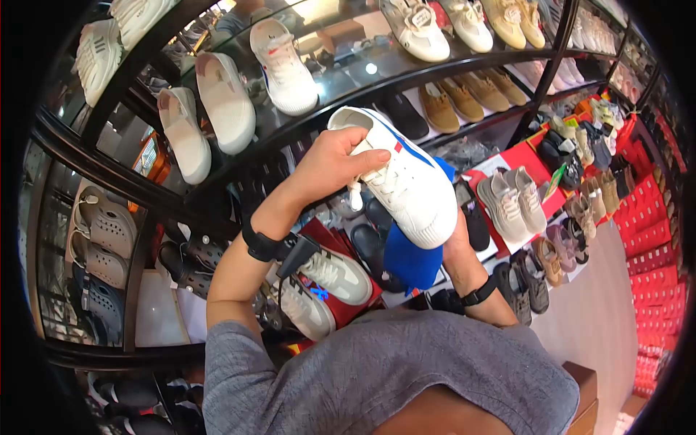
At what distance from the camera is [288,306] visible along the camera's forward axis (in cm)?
49.9

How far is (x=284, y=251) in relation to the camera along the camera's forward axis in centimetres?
28.6

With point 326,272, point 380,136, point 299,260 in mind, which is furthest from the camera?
point 326,272

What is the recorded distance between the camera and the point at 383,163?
0.246 meters

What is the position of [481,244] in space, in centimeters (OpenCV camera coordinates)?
(38.2, 6.7, 61.2)

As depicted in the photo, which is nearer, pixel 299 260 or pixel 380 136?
pixel 380 136

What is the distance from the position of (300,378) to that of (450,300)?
0.832ft

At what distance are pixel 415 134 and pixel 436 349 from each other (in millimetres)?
578

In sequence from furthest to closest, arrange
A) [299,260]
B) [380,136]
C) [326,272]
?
[326,272] → [299,260] → [380,136]

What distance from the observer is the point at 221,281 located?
0.255 metres

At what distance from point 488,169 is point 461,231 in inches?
20.51

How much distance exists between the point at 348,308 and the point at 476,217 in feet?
1.463

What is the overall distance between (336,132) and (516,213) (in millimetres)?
600

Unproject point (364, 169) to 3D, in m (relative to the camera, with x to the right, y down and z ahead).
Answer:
(0.007, -0.059, 0.241)

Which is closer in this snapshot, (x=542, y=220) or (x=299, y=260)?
(x=299, y=260)

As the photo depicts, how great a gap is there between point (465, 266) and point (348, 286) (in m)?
0.288

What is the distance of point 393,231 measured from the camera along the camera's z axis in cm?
32.0

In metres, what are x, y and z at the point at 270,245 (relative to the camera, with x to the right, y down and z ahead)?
(-0.110, 0.028, 0.265)

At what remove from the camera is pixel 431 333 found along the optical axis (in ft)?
0.786

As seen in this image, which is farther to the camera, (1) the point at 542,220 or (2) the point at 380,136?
(1) the point at 542,220

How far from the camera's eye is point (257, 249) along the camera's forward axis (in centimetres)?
25.7

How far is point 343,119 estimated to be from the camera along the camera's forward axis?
1.096 feet

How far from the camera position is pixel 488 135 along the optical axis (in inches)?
37.79
